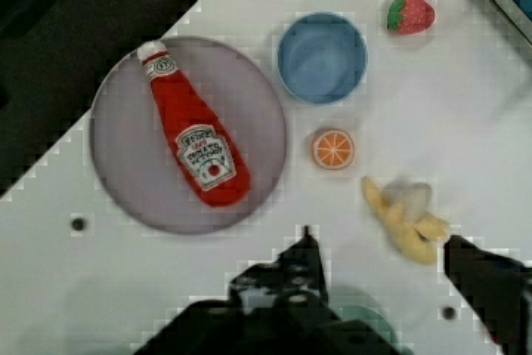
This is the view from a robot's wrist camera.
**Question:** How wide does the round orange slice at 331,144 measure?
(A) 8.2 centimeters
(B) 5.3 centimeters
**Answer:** B

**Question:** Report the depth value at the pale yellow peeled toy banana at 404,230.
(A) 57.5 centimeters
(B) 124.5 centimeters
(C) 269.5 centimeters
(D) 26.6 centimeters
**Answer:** A

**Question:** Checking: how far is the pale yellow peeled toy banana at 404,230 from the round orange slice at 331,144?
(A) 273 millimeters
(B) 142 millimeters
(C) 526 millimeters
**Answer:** B

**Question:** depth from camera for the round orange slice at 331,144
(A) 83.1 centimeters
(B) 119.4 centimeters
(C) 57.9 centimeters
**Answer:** C

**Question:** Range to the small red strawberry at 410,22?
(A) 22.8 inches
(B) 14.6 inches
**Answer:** A

